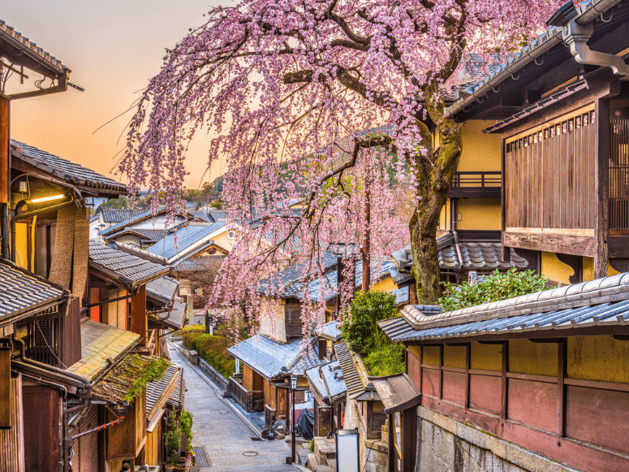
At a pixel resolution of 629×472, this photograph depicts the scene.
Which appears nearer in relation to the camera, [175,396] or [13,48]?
[13,48]

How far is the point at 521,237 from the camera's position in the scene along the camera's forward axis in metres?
8.99

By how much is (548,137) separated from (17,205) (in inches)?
324

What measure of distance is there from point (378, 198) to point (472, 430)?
8.18m

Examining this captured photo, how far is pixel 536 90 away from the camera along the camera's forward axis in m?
8.65

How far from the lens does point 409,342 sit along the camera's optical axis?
9.89 m

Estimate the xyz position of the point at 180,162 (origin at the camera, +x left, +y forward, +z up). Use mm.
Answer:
(2141, 8520, 1180)

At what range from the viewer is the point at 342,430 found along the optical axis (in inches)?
536

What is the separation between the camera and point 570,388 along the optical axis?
503 cm

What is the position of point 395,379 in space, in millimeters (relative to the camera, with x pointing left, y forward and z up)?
(-1684, 11185, -2986)

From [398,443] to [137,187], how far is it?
7252 millimetres

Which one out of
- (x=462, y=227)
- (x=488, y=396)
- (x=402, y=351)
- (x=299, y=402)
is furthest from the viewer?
(x=299, y=402)

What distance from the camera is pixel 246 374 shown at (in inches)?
1267

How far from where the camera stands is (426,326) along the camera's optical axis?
8.36m

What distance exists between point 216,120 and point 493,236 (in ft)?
30.8

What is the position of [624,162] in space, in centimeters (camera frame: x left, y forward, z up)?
(-359, 627, 85)

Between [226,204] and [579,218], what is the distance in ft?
21.3

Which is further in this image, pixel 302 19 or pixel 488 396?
pixel 302 19

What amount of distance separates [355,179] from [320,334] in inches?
361

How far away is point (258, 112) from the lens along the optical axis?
9.27m

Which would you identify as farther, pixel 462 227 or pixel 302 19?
pixel 462 227

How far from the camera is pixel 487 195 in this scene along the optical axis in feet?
48.9

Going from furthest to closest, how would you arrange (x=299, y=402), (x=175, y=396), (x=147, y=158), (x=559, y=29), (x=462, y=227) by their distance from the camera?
1. (x=299, y=402)
2. (x=175, y=396)
3. (x=462, y=227)
4. (x=147, y=158)
5. (x=559, y=29)
